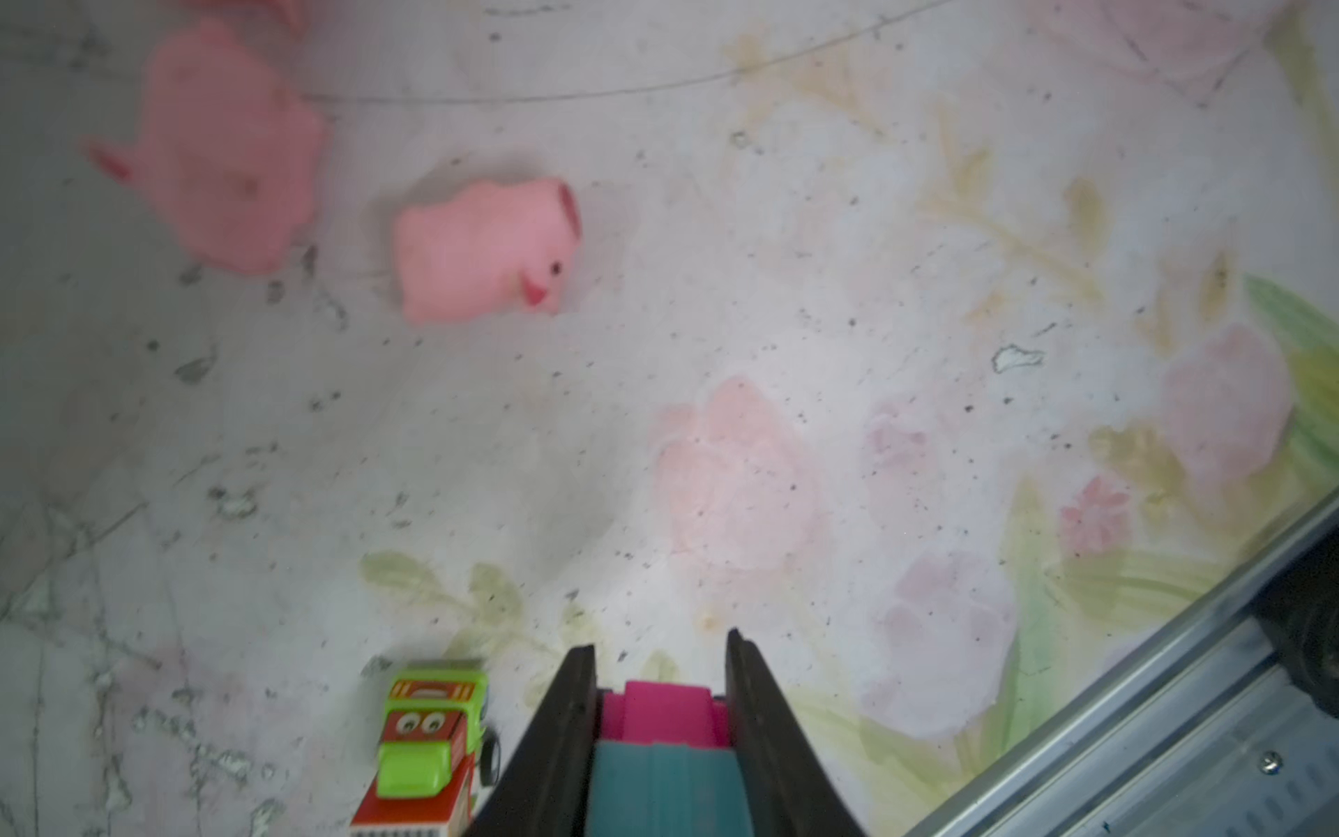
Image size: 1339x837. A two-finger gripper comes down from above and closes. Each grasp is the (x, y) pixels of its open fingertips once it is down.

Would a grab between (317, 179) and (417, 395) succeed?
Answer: No

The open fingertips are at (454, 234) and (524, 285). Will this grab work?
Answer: No

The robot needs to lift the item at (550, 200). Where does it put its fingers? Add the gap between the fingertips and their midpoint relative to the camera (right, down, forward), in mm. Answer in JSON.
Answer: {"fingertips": [[477, 153], [519, 352]], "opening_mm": 49, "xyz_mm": [-44, -38, 127]}

